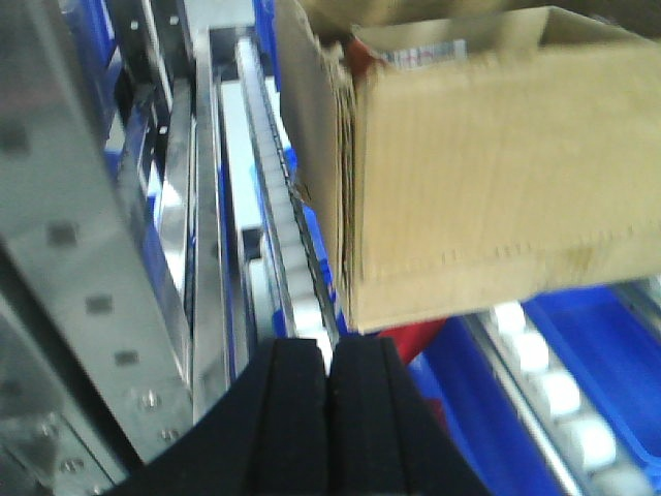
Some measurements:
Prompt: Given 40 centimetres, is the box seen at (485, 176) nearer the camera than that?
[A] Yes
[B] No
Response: A

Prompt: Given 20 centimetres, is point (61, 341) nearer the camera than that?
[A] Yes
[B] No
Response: B

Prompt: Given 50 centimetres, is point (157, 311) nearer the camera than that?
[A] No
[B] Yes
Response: B

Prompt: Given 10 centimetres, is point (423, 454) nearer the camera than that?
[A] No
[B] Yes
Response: B

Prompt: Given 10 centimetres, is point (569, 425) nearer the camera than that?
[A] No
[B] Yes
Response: A

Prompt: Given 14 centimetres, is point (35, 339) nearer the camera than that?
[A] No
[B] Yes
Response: A

